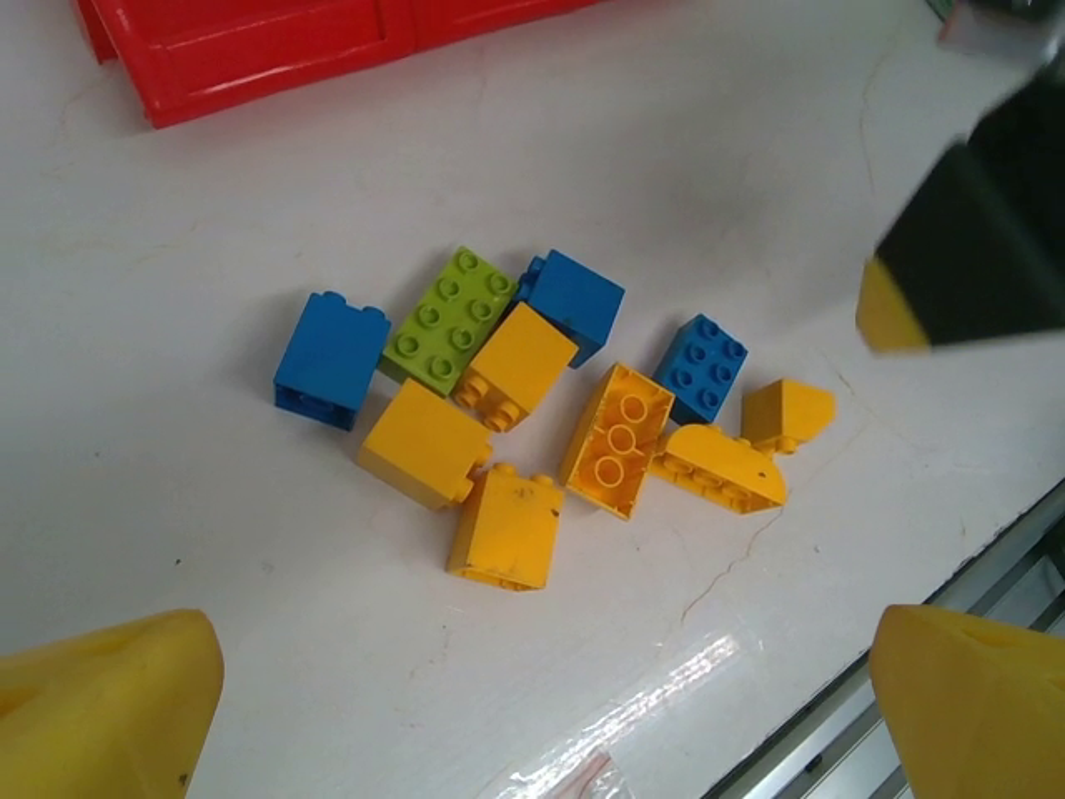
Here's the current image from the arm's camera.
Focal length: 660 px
**Question:** Ignore everything else; how wide is the yellow brick seen at column 526, row 353?
(a) 3.1 centimeters (b) 14.0 centimeters (c) 6.6 centimeters (d) 1.4 centimeters
**Answer:** (a)

**Question:** Report the longest visible dimension of the yellow brick seen at column 526, row 353.
(a) 4.6 centimeters (b) 2.8 centimeters
**Answer:** (a)

**Question:** Measure the straight-line distance from the yellow brick seen at column 526, row 353 to the green brick seen at column 435, row 345.
(a) 0.8 centimeters (b) 1.7 centimeters (c) 8.3 centimeters (d) 3.8 centimeters
**Answer:** (d)

